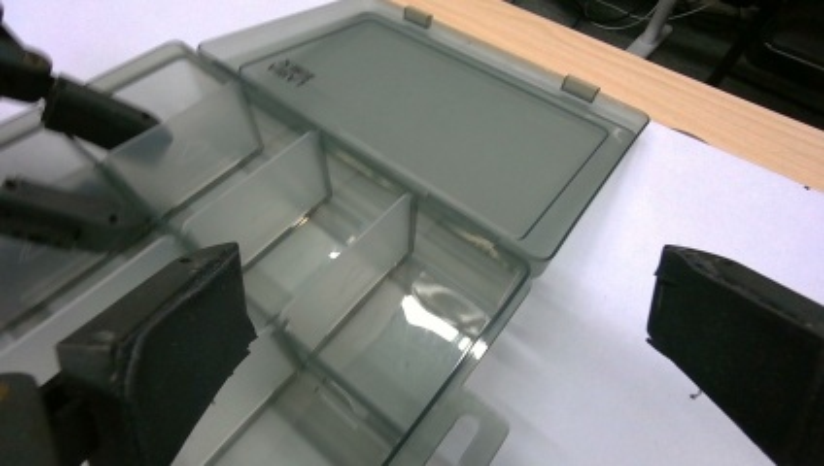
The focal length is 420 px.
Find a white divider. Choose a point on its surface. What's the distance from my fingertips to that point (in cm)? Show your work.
Where the fingertips would meet: at (444, 257), depth ≈ 11.2 cm
White divider: at (341, 284), depth ≈ 14.4 cm
Forward = object depth − fingertip depth = 14.4 − 11.2 = 3.2 cm
Right of the fingertips ≈ -3.3 cm
Down from the fingertips ≈ 1.1 cm
Straight-line distance = √(forward² + right² + down²) = √(3.2² + (-3.3)² + 1.1²) = 4.7 cm
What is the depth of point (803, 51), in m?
0.721
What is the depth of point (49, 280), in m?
0.165
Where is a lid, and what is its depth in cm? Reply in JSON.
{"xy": [498, 136], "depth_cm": 22.5}
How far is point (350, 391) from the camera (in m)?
0.150
